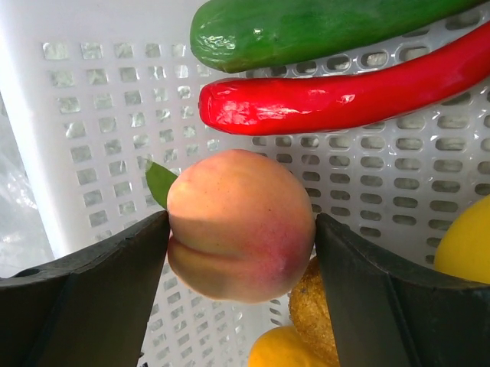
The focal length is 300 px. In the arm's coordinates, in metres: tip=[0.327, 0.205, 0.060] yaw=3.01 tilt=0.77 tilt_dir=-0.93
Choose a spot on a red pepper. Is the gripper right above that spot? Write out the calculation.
Red pepper: at (344, 95)
Where the gripper would land: (240, 219)
Offset right in the picture ≈ 0.041 m
Offset up in the picture ≈ 0.060 m
Picture right, in the arm's axes = (cos(yaw), sin(yaw)) = (cos(3.01), sin(3.01)) = (-0.991, 0.131)
Picture up, in the arm's axes = (-sin(yaw), cos(yaw)) = (-0.131, -0.991)
Move = offset right × picture right + offset up × picture up = 0.041 × (-0.991, 0.131) + 0.060 × (-0.131, -0.991) = (-0.048, -0.054) m
Goal = tip + move = (0.327, 0.205) + (-0.048, -0.054) = (0.279, 0.151) m
Distance to move = √((-0.048)² + (-0.054)²) = 0.072 m
Lined up (within 0.02 m)? 0.072 ≥ 0.02, so no
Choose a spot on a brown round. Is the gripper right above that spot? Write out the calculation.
Brown round: at (305, 306)
Where the gripper would land: (240, 219)
Offset right in the picture ≈ 0.036 m
Offset up in the picture ≈ -0.037 m
Picture right, in the arm's axes = (cos(yaw), sin(yaw)) = (cos(3.01), sin(3.01)) = (-0.991, 0.131)
Picture up, in the arm's axes = (-sin(yaw), cos(yaw)) = (-0.131, -0.991)
Move = offset right × picture right + offset up × picture up = 0.036 × (-0.991, 0.131) + (-0.037) × (-0.131, -0.991) = (-0.031, 0.041) m
Goal = tip + move = (0.327, 0.205) + (-0.031, 0.041) = (0.296, 0.246) m
Distance to move = √((-0.031)² + 0.041²) = 0.051 m
Lined up (within 0.02 m)? 0.051 ≥ 0.02, so no
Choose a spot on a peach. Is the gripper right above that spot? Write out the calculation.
Peach: at (241, 225)
Where the gripper would land: (240, 219)
Offset right in the picture ≈ 0.017 m
Offset up in the picture ≈ 0.011 m
Picture right, in the arm's axes = (cos(yaw), sin(yaw)) = (cos(3.01), sin(3.01)) = (-0.991, 0.131)
Picture up, in the arm's axes = (-sin(yaw), cos(yaw)) = (-0.131, -0.991)
Move = offset right × picture right + offset up × picture up = 0.017 × (-0.991, 0.131) + 0.011 × (-0.131, -0.991) = (-0.018, -0.009) m
Goal = tip + move = (0.327, 0.205) + (-0.018, -0.009) = (0.309, 0.196) m
Distance to move = √((-0.018)² + (-0.009)²) = 0.02012 m
Lined up (within 0.02 m)? 0.02012 ≥ 0.02, so no
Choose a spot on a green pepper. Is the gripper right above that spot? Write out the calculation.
Green pepper: at (305, 27)
Where the gripper would land: (240, 219)
Offset right in the picture ≈ 0.026 m
Offset up in the picture ≈ 0.084 m
Picture right, in the arm's axes = (cos(yaw), sin(yaw)) = (cos(3.01), sin(3.01)) = (-0.991, 0.131)
Picture up, in the arm's axes = (-sin(yaw), cos(yaw)) = (-0.131, -0.991)
Move = offset right × picture right + offset up × picture up = 0.026 × (-0.991, 0.131) + 0.084 × (-0.131, -0.991) = (-0.037, -0.080) m
Goal = tip + move = (0.327, 0.205) + (-0.037, -0.080) = (0.290, 0.125) m
Distance to move = √((-0.037)² + (-0.080)²) = 0.088 m
Lined up (within 0.02 m)? 0.088 ≥ 0.02, so no
